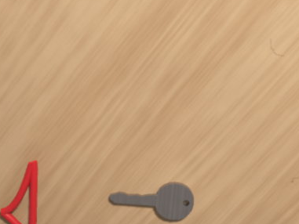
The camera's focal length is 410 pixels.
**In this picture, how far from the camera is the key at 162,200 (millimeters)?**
241

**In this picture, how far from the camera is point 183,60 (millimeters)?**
227

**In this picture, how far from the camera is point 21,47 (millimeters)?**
227

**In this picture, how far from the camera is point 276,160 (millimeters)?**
239

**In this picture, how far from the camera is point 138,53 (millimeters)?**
227

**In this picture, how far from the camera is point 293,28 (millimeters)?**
223

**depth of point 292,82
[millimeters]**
229

